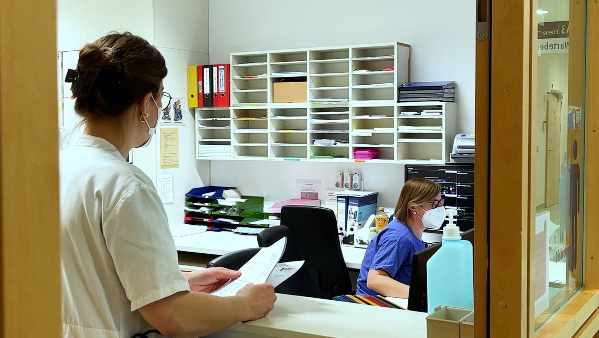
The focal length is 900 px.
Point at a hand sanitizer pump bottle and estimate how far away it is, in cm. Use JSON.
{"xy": [450, 270], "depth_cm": 233.5}
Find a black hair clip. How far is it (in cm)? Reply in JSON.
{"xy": [82, 80], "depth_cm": 233.7}
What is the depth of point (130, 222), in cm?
217.8
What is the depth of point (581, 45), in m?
2.60
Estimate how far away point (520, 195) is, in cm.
196.0
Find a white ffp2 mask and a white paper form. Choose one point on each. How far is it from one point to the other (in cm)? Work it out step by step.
White ffp2 mask: at (150, 128), depth ≈ 248.9 cm
White paper form: at (255, 269), depth ≈ 249.8 cm
Difference in the image plane ≈ 48.4 cm
Depth difference = 249.8 - 248.9 = 0.9 cm
Distance = √(difference in the image plane² + depth difference²) = √(48.4² + 0.9²) = 48.4 cm
